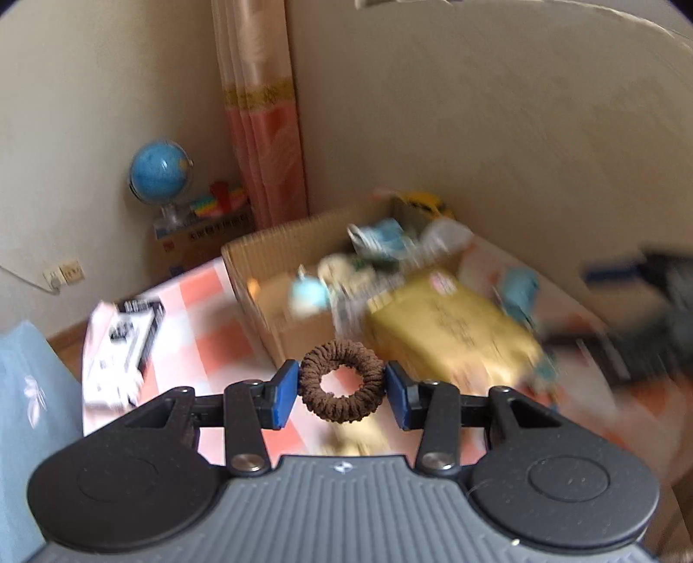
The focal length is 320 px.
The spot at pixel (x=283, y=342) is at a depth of 0.263 m.
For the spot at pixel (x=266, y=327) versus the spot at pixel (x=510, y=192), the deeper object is the spot at pixel (x=510, y=192).
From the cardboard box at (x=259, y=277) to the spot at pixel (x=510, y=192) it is 0.347 m.
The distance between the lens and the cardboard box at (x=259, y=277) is 0.372 m.
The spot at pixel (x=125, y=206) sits 0.949 m from the camera.
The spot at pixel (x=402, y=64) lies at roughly 0.428 m from the camera.
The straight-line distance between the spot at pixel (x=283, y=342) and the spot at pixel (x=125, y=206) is 1.063 m.
